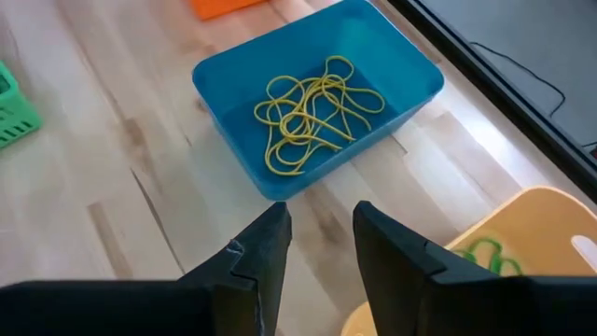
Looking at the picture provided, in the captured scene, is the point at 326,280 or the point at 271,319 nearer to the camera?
the point at 271,319

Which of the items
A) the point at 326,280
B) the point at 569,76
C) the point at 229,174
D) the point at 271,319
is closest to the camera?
the point at 271,319

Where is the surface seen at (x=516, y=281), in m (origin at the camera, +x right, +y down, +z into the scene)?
(0.029, 0.015, 0.040)

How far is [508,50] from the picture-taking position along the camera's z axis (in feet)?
5.214

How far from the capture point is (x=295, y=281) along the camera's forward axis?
24.6 centimetres

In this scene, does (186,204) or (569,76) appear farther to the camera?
(569,76)

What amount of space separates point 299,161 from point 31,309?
0.251 meters

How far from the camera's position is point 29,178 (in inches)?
10.25

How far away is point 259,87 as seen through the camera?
0.307m

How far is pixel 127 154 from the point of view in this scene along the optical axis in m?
0.277

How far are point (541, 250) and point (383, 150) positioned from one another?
0.500ft

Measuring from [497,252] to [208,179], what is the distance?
26.3 cm

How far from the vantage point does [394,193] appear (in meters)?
0.284

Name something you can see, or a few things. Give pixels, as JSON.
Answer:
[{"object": "green band", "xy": [490, 249]}]

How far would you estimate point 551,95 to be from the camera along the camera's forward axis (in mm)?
1486

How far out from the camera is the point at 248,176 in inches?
10.97

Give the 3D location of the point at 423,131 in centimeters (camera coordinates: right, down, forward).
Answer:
(13.2, -3.5, 31.5)

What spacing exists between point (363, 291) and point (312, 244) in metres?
0.056
